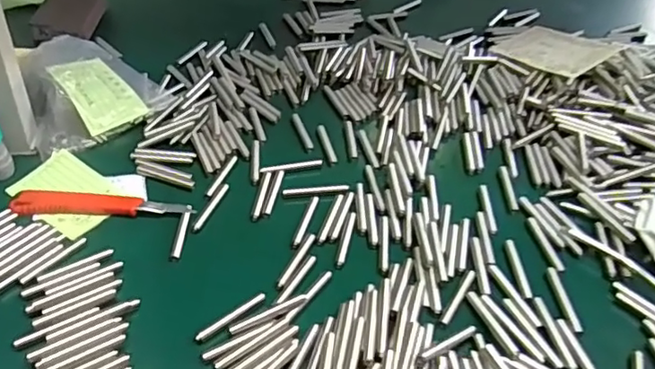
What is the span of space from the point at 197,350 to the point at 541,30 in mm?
601

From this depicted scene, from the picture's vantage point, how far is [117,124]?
0.552 metres

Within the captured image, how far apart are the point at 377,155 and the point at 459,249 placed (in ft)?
0.420

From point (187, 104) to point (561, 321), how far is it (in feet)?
1.264

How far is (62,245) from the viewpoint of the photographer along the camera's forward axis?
44.1 centimetres

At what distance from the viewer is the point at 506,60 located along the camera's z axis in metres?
0.701

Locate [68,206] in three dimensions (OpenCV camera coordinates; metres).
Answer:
(-0.213, 0.019, 0.460)

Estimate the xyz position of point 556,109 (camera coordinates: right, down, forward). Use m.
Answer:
(0.230, -0.077, 0.627)

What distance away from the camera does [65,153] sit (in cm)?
52.1

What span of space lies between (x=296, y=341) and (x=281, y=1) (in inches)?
21.96

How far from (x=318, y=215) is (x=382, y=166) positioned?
0.297ft

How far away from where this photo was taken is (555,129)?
606 mm

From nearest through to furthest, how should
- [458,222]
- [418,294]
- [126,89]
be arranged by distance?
[418,294] < [458,222] < [126,89]

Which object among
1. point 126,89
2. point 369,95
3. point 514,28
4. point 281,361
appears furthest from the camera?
point 514,28

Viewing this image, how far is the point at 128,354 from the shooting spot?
37.5 cm

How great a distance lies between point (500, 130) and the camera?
24.09 inches

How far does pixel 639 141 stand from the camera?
603 mm

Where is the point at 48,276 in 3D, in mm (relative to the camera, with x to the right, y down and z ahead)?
(-208, 68, 416)

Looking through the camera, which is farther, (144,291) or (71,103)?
(71,103)

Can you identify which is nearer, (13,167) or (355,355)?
(355,355)

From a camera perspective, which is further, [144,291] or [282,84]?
[282,84]

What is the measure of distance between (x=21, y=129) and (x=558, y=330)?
469 millimetres

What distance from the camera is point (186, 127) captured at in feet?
1.848
